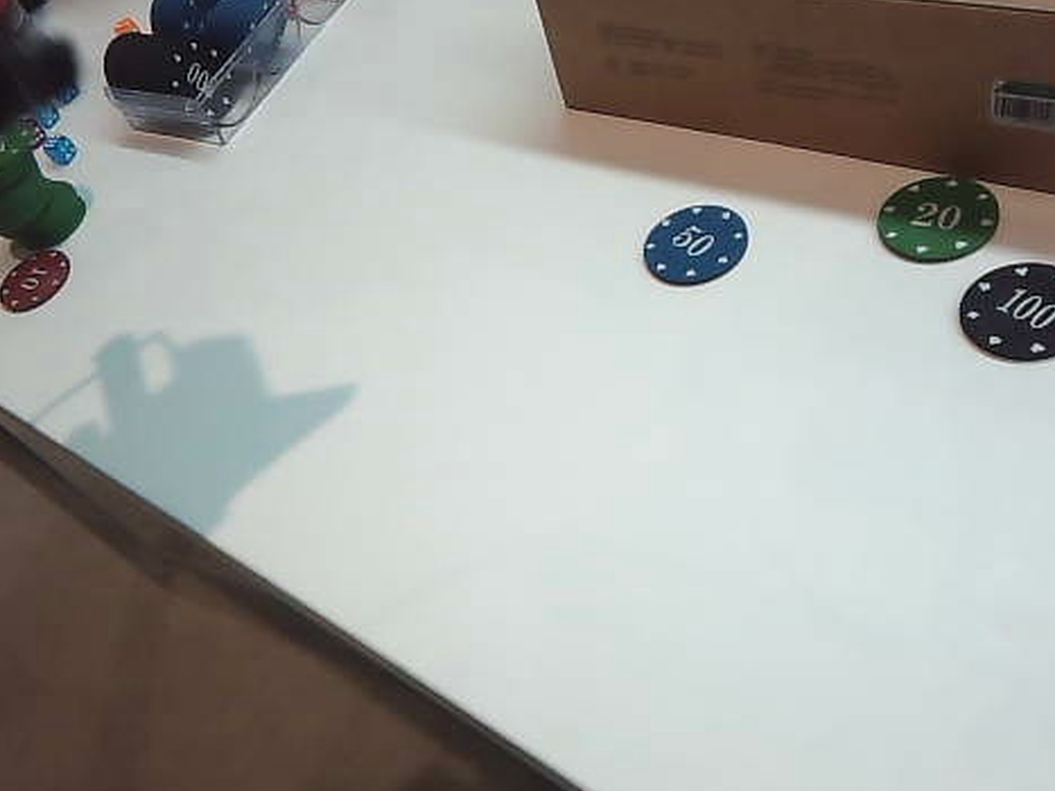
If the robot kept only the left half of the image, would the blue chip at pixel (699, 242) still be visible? No.
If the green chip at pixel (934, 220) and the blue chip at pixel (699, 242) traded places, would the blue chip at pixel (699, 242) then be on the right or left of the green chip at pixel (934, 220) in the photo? Right.
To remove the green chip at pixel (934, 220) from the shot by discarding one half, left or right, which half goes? Right.
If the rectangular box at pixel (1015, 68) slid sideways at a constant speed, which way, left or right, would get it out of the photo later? Left.
